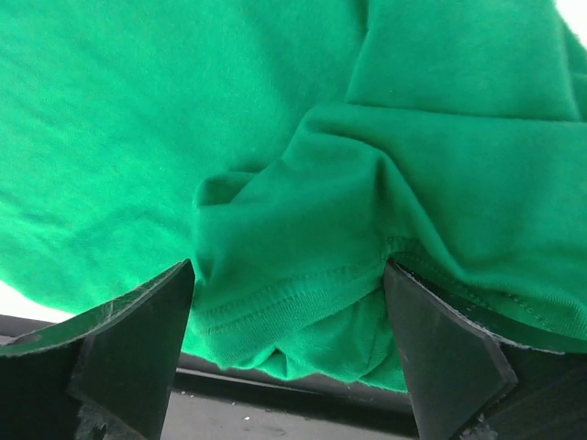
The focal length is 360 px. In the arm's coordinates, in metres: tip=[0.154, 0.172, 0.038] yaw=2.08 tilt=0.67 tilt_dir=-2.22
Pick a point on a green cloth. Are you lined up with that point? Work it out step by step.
Green cloth: pixel (290, 146)
Spot straight below the gripper: (287, 270)
Offset right in the picture ≈ -0.002 m
Offset up in the picture ≈ 0.050 m
Picture right, in the arm's axes = (cos(yaw), sin(yaw)) = (cos(2.08), sin(2.08)) = (-0.487, 0.873)
Picture up, in the arm's axes = (-sin(yaw), cos(yaw)) = (-0.873, -0.487)
Move = offset right · picture right + offset up · picture up = -0.002 · (-0.487, 0.873) + 0.050 · (-0.873, -0.487) = (-0.043, -0.026) m
New position = tip + move = (0.154, 0.172) + (-0.043, -0.026) = (0.111, 0.146) m
Length of the move = √((-0.043)² + (-0.026)²) = 0.050 m
Lined up (within 0.02 m)? 0.050 ≥ 0.02, so no
